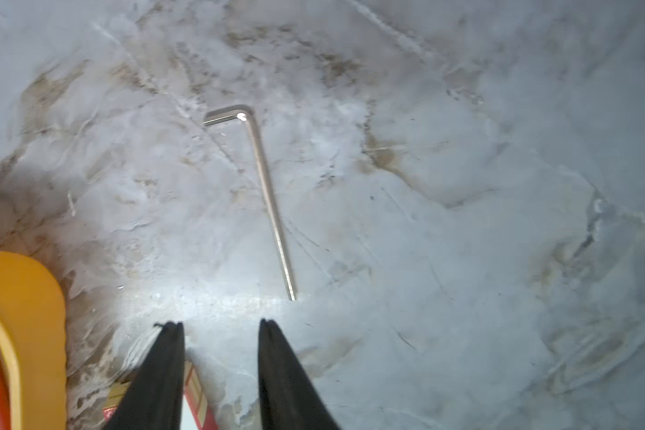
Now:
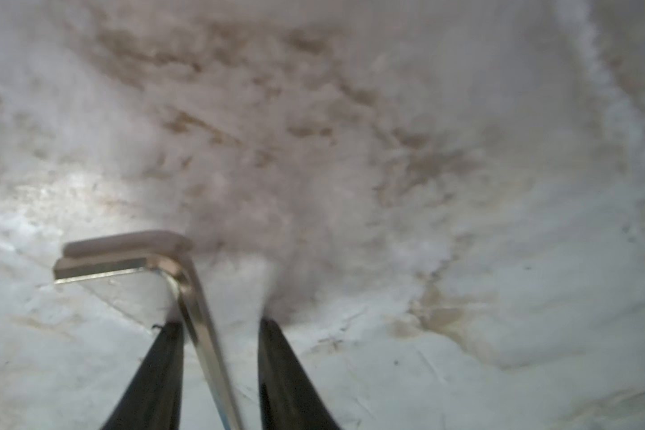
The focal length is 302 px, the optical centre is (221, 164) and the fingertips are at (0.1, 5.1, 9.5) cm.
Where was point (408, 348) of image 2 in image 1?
[374, 184]
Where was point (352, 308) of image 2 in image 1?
[332, 150]
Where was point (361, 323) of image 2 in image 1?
[340, 161]
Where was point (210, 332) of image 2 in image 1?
[264, 168]
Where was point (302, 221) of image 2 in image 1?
[297, 96]
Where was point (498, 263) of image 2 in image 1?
[395, 116]
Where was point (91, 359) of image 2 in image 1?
[207, 190]
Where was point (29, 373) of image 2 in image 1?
[177, 202]
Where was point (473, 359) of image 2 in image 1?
[421, 196]
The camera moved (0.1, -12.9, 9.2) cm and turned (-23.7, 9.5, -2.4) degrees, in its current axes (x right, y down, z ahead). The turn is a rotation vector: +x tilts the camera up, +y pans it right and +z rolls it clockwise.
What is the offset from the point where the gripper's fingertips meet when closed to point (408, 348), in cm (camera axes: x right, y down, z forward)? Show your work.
Same point in image 1: (374, 184)
Lens distortion: small
Without the rotation = (374, 184) rotated by (23.7, -9.5, 2.4) degrees = (323, 63)
Disparity in y = 63 − 348 = -285 px
Pixels from centre = 63 − 164 = -101 px
Depth = (focal length × move down − pixels from centre × move ahead) / disparity = (302 × (-12.9) − (-101) × 9.2) / (-285) = (-3895.8 − (-929.2)) / (-285) = -2966.6 / (-285) = 10.4 cm
Right of the camera ≈ 6.4 cm
Down from the camera ≈ 5.9 cm
Offset = (right, down, depth) − fingertips = (6.4, 5.9, 10.4) − (0.1, 5.1, 9.5) = (6.3, 0.8, 0.9) cm
Between the fingers? no
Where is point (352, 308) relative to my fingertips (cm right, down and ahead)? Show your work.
Same point in image 1: (332, 150)
Lens distortion: small
Without the rotation = (332, 150) rotated by (23.7, -9.5, 2.4) degrees = (289, 22)
Disparity in y = 22 − 308 = -286 px
Pixels from centre = 22 − 164 = -142 px
Depth = (focal length × move down − pixels from centre × move ahead) / disparity = (302 × (-12.9) − (-142) × 9.2) / (-286) = (-3895.8 − (-1306.4)) / (-286) = -2589.4 / (-286) = 9.1 cm
Right of the camera ≈ 3.9 cm
Down from the camera ≈ 4.0 cm
Offset = (right, down, depth) − fingertips = (3.9, 4.0, 9.1) − (0.1, 5.1, 9.5) = (3.8, -1.1, -0.4) cm
Between the fingers? maybe
